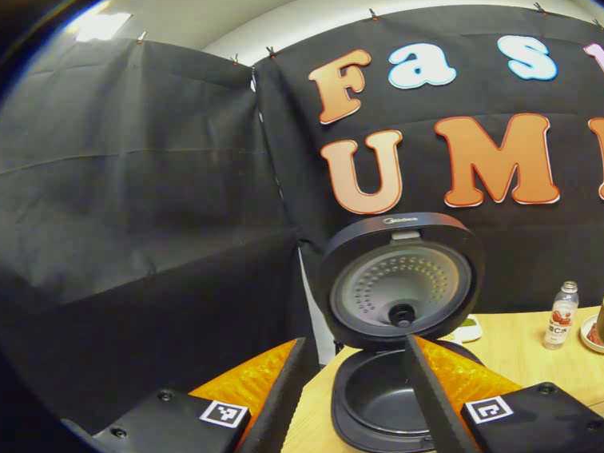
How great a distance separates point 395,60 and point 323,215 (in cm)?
76.8

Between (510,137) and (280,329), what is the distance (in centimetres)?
118.7

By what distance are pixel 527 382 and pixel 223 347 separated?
89.2 cm

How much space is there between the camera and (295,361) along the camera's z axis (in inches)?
4.56

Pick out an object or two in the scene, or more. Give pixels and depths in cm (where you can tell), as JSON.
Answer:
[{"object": "rice cooker", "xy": [387, 414], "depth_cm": 28.6}, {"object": "small bottle", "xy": [561, 315]}]

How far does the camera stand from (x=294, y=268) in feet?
3.756

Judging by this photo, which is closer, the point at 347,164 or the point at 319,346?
the point at 347,164

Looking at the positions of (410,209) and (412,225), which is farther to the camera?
(410,209)

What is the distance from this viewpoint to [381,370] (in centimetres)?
34.0

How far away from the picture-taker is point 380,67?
0.729 meters

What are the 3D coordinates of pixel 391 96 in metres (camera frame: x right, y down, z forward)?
(0.282, -0.509, 0.726)

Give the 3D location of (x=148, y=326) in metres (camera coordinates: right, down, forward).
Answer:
(-0.445, 0.301, 0.571)

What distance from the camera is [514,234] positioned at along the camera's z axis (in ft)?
1.772

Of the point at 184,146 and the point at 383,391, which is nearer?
the point at 383,391

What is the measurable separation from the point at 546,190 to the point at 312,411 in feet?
2.768

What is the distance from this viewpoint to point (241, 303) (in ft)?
2.870

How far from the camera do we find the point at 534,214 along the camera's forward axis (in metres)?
0.487

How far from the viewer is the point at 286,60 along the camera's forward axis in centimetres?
100.8
